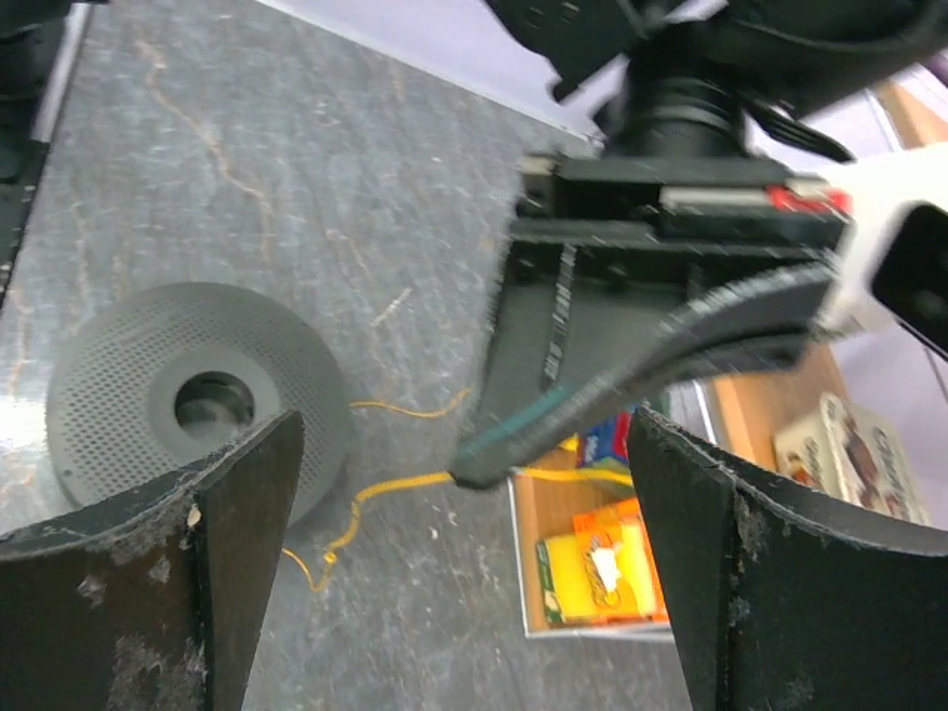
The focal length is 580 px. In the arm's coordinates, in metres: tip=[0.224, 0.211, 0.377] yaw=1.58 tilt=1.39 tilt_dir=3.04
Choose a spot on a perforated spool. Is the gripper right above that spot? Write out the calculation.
Perforated spool: pixel (116, 433)
Where the gripper would land: (209, 579)
Offset right in the picture ≈ -0.083 m
Offset up in the picture ≈ 0.078 m
Picture right, in the arm's axes = (cos(yaw), sin(yaw)) = (cos(1.58), sin(1.58)) = (-0.009, 1.000)
Picture up, in the arm's axes = (-sin(yaw), cos(yaw)) = (-1.000, -0.009)
Move = offset right * picture right + offset up * picture up = -0.083 * (-0.009, 1.000) + 0.078 * (-1.000, -0.009) = (-0.077, -0.084) m
New position = tip + move = (0.224, 0.211) + (-0.077, -0.084) = (0.147, 0.127) m
Length of the move = sqrt((-0.077)^2 + (-0.084)^2) = 0.114 m
Lined up (within 0.02 m)? 0.114 >= 0.02, so no
